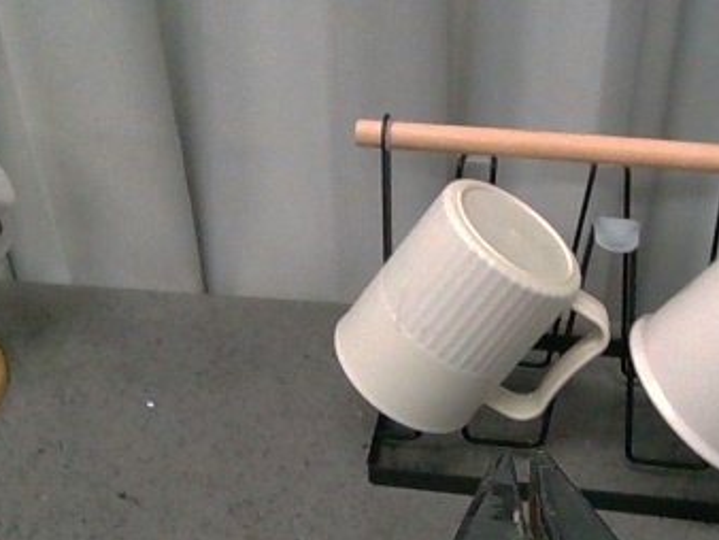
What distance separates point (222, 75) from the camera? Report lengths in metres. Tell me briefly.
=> From the viewpoint of this photo, point (222, 75) is 0.531 metres away.
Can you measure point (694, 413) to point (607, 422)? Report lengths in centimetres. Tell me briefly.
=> The distance from point (694, 413) to point (607, 422) is 12.7 centimetres.
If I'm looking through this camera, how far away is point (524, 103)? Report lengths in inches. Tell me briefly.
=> In camera coordinates, point (524, 103) has a depth of 20.1 inches.
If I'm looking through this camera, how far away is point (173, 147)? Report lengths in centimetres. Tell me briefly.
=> Measured from the camera, point (173, 147) is 56.2 centimetres away.
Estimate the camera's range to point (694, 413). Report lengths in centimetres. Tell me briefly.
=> In camera coordinates, point (694, 413) has a depth of 35.7 centimetres.
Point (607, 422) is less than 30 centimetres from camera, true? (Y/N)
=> N
